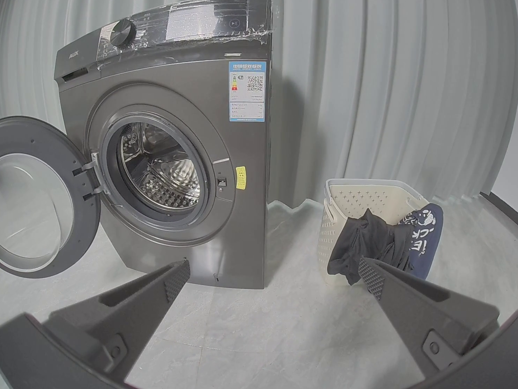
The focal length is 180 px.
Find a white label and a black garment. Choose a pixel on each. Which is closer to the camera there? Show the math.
White label: at (246, 77), depth ≈ 29.9 cm
Black garment: at (367, 235), depth ≈ 42.5 cm
Comparison: 29.9 < 42.5
Closer: white label
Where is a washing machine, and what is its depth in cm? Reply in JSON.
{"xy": [160, 157], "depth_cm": 70.1}
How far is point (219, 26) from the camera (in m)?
0.25
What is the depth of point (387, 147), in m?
0.95
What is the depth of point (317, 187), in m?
1.07
